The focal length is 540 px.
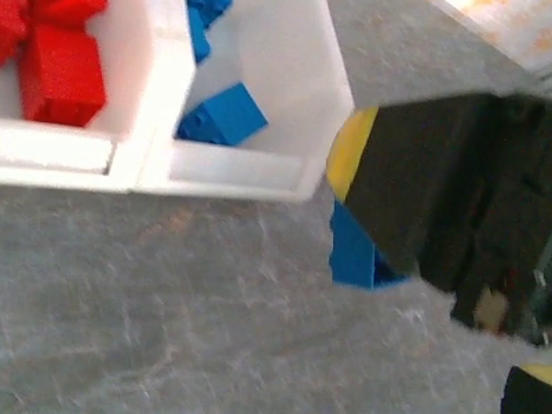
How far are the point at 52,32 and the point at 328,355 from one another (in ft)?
0.809

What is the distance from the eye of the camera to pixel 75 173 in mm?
236

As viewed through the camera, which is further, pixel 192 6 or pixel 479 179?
pixel 192 6

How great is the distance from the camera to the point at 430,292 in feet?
1.447

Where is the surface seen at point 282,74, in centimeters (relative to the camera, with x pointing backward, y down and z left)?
(-34.7, -8.5, -0.4)

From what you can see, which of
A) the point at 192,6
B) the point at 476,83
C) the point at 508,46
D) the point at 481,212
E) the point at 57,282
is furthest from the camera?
the point at 508,46

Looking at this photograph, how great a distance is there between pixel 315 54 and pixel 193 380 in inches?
7.82

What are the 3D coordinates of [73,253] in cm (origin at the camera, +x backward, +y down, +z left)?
(-25.9, 2.3, 9.9)

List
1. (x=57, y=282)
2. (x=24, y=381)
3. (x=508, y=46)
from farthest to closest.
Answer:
(x=508, y=46), (x=57, y=282), (x=24, y=381)

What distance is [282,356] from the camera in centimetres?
32.4

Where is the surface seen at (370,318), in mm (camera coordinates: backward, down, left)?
(-386, 77, -65)

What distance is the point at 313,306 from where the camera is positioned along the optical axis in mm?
353

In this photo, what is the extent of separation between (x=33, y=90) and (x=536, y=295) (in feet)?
0.731

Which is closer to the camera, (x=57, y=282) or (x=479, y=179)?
(x=479, y=179)

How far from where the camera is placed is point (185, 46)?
241 millimetres

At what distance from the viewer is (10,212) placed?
0.802ft

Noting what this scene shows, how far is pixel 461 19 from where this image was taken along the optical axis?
0.681 metres

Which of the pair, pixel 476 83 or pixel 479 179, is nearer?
pixel 479 179

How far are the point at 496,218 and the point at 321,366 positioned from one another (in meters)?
0.221

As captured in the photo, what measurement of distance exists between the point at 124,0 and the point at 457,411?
363 mm

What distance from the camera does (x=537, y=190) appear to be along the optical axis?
13.8 centimetres

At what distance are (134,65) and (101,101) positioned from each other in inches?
1.13

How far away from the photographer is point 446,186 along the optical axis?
6.38 inches
